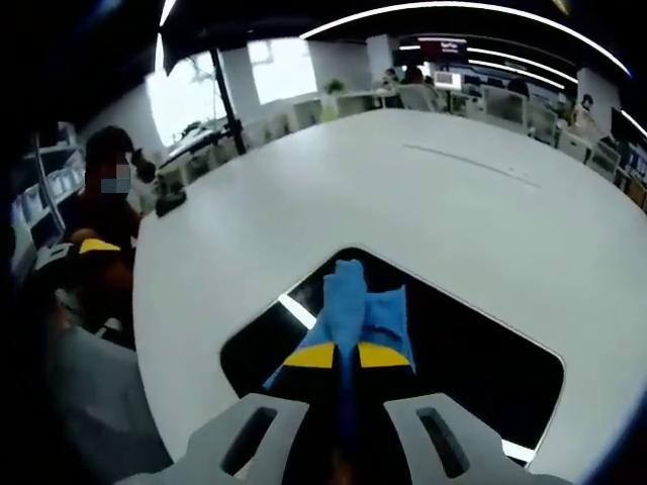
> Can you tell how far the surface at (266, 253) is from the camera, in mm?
It's 222 millimeters away.
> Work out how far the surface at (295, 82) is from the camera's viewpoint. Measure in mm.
The depth is 3687 millimeters.
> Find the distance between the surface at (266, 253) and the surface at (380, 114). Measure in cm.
Approximately 84.2 centimeters.
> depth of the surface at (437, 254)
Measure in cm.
It's roughly 18.3 centimeters from the lens.
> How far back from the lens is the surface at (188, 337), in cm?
It's 15.4 centimeters away.
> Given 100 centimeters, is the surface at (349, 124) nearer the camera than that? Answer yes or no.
Yes.
